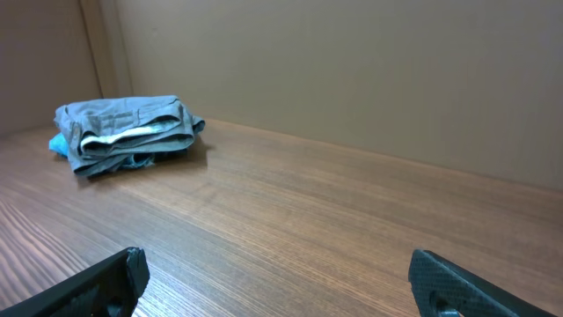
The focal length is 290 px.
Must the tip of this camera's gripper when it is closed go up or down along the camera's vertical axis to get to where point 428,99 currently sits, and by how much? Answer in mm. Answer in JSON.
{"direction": "up", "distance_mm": 141}

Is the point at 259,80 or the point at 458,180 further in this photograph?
the point at 259,80

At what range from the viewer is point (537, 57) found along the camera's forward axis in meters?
0.422

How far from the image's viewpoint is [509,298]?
0.206 feet

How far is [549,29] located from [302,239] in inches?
18.09

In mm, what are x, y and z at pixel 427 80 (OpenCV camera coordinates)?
(267, -139, 512)

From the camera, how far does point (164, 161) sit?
581 mm

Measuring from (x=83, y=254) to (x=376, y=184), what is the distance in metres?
0.446

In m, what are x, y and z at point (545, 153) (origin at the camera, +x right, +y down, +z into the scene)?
(0.438, -0.006, 0.464)

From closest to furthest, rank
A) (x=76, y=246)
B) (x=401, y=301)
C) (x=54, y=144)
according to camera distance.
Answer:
(x=401, y=301), (x=76, y=246), (x=54, y=144)

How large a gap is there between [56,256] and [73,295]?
0.372m

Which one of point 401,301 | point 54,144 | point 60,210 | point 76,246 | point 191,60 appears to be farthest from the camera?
point 191,60

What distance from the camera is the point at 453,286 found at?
0.075 meters

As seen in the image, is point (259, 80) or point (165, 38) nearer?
point (259, 80)

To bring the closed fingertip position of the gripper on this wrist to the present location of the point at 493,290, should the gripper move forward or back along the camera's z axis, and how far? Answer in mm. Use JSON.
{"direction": "back", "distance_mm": 29}

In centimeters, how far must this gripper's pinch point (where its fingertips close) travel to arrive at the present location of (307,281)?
24.4

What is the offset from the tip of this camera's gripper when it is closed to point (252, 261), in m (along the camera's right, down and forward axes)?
(-0.032, 0.089, 0.246)

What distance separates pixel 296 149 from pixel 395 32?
0.299 metres

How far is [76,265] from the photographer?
333mm

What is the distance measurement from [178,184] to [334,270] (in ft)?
1.012

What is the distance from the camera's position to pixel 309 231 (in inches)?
15.34

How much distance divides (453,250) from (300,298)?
0.689ft

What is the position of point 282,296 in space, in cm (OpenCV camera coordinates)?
(0.4, 14.5, 29.7)

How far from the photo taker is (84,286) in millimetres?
66

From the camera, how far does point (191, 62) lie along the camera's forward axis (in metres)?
0.804

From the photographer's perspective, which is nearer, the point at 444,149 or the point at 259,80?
the point at 444,149

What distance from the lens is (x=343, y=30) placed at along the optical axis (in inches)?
21.83
